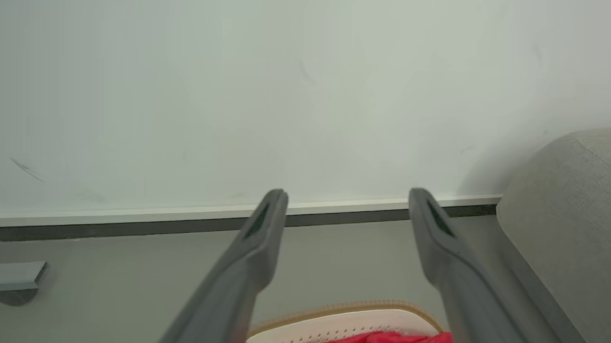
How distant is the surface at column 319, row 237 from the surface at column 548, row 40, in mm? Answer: 592 mm
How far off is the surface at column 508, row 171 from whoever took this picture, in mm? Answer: 671 mm
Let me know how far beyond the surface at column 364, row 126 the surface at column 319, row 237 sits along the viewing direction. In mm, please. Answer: 111 mm
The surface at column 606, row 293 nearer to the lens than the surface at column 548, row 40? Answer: Yes
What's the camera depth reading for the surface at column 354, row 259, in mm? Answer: 630 mm
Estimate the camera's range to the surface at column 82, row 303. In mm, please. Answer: 538 mm
